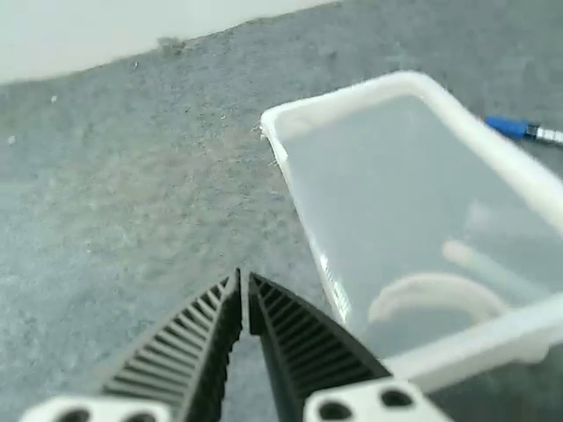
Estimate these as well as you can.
point (258, 370) z distance from camera = 8.6 inches
point (113, 156) observed depth = 14.3 inches
point (107, 122)/point (72, 321) farther from lens = Point (107, 122)
point (405, 186) depth estimate = 9.8 inches
distance camera to point (538, 229) = 8.3 inches
